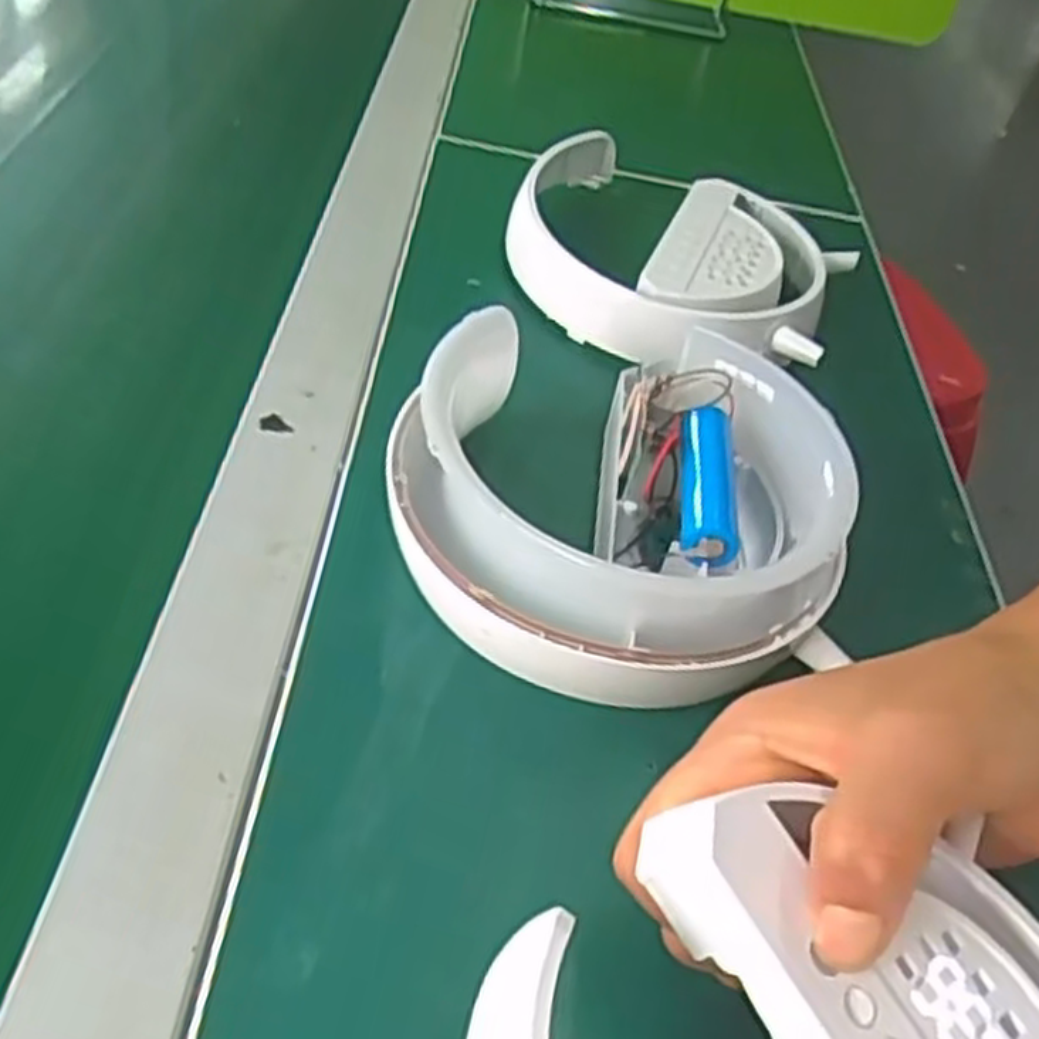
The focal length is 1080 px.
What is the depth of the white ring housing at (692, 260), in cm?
50.4
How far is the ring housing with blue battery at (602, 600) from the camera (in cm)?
36.4
